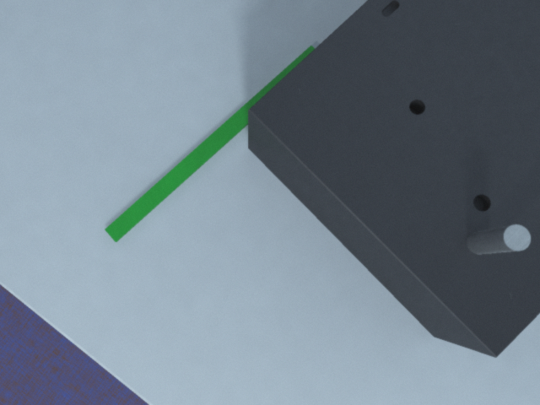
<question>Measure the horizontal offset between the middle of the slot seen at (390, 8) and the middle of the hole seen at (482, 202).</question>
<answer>About 0.10 m.</answer>
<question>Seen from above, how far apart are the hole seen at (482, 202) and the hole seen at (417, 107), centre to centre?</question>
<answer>About 0.05 m.</answer>
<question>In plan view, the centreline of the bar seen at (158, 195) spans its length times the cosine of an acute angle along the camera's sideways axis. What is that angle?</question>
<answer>About 43 degrees.</answer>
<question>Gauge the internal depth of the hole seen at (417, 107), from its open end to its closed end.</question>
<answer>About 0.01 m.</answer>
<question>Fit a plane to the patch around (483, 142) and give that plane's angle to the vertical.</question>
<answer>About 90 degrees.</answer>
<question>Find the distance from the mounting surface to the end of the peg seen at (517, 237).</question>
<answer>About 0.03 m.</answer>
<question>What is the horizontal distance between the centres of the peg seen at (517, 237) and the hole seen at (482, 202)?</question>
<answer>About 0.02 m.</answer>
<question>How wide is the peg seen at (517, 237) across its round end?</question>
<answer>About 0.01 m.</answer>
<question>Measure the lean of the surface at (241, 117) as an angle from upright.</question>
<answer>About 90 degrees.</answer>
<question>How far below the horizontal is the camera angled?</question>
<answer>About 81 degrees.</answer>
